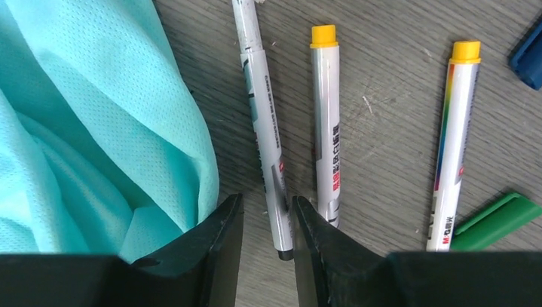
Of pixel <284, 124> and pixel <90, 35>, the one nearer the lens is pixel <90, 35>.
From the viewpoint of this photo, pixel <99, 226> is 12.9 cm away.
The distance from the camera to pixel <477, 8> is 12.4 cm.
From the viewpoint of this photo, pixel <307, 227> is 10.1 cm away.
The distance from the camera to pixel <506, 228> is 14.7 cm.
